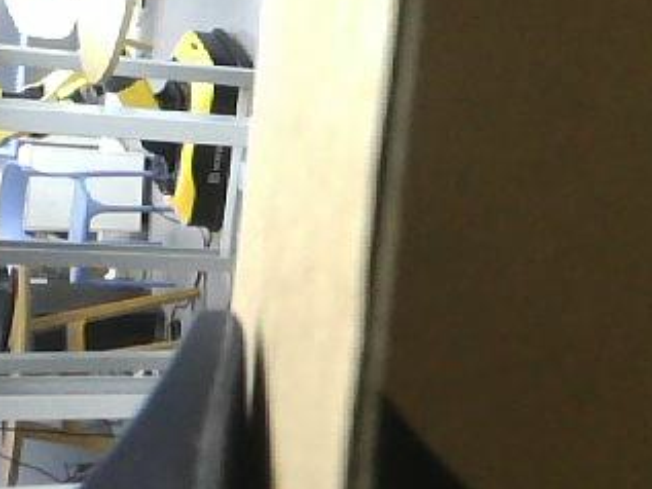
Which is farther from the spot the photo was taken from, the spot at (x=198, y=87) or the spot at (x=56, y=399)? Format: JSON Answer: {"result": "spot at (x=198, y=87)"}
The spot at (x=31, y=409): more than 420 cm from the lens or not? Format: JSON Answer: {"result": false}
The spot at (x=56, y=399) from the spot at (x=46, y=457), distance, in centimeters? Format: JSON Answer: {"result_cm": 157}
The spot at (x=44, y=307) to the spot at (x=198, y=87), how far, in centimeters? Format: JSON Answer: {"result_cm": 97}
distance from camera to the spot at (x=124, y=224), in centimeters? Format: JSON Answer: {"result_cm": 426}
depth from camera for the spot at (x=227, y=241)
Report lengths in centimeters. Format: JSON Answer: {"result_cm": 313}
